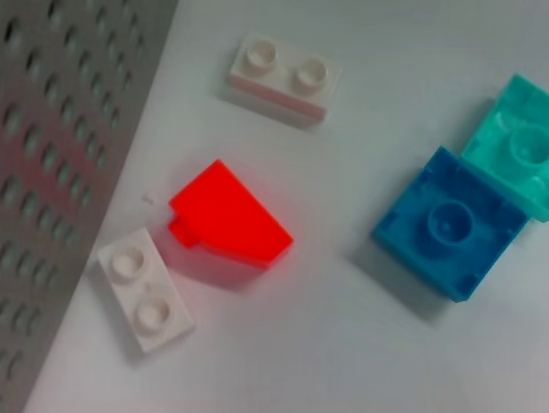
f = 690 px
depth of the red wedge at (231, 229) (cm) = 19
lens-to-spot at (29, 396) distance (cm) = 19
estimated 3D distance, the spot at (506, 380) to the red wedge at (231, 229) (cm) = 9
